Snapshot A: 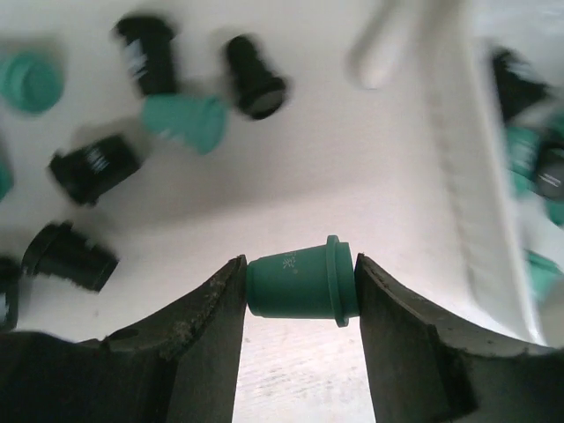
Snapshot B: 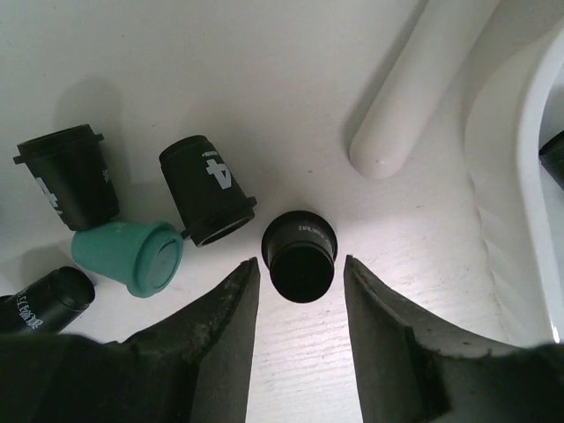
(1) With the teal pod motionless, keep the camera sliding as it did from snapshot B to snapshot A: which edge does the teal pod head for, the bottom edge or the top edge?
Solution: the top edge
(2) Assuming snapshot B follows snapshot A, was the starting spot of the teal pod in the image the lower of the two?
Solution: no
